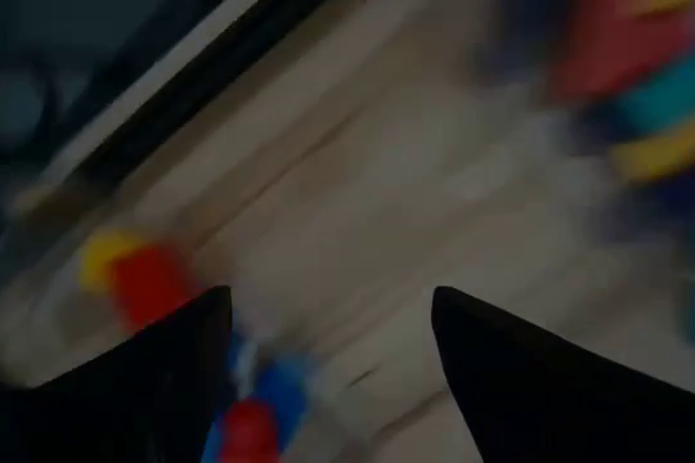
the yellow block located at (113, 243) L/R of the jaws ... Left.
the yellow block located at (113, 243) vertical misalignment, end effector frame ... 34 millimetres down.
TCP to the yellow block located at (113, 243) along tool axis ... 135 millimetres.
